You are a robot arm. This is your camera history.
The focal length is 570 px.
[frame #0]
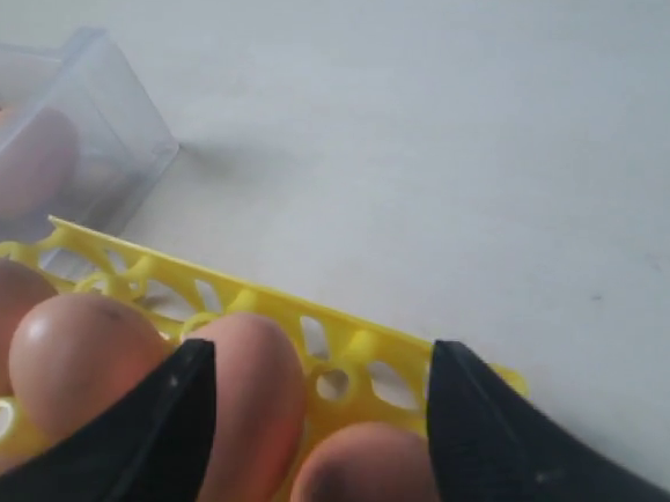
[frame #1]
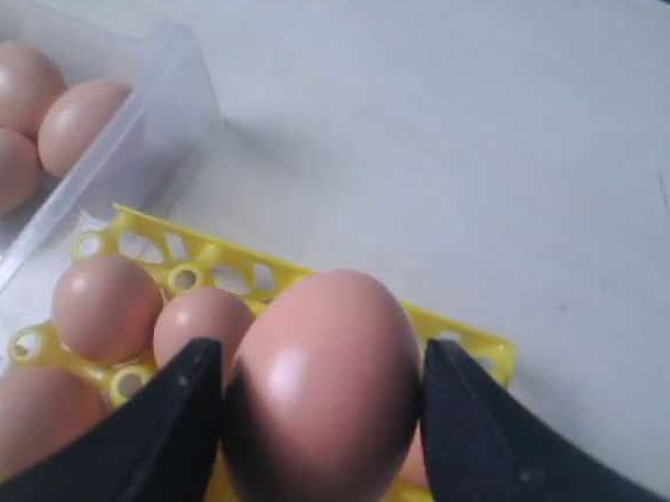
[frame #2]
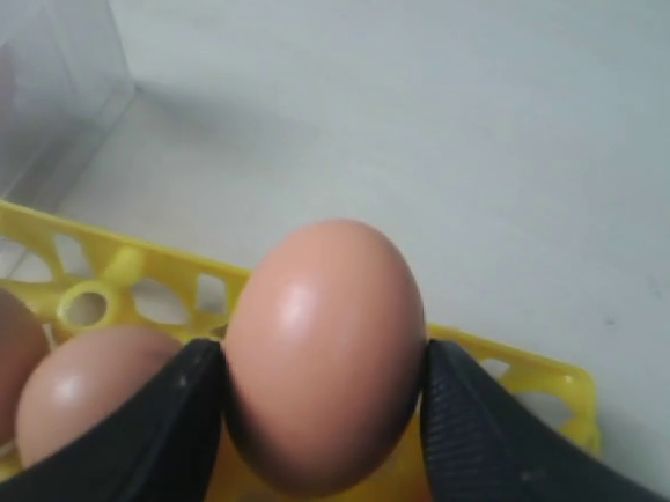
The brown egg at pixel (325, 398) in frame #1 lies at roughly 10 centimeters from the camera.
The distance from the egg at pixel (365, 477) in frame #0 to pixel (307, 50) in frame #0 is 26 centimeters.
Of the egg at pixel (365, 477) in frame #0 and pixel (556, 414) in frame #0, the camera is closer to the egg at pixel (365, 477) in frame #0.
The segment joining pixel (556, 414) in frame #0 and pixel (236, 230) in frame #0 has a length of 15 centimeters.
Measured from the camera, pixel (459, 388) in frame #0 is 10 centimeters away.
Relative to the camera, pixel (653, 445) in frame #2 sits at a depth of 21 centimeters.
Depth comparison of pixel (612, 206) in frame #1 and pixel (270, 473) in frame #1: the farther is pixel (612, 206) in frame #1.
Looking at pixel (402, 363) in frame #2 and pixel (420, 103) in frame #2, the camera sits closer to pixel (402, 363) in frame #2.
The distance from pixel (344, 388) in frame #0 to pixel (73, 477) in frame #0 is 11 centimeters.
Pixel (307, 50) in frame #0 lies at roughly 33 centimeters from the camera.
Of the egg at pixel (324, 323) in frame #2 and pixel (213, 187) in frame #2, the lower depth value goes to the egg at pixel (324, 323) in frame #2.
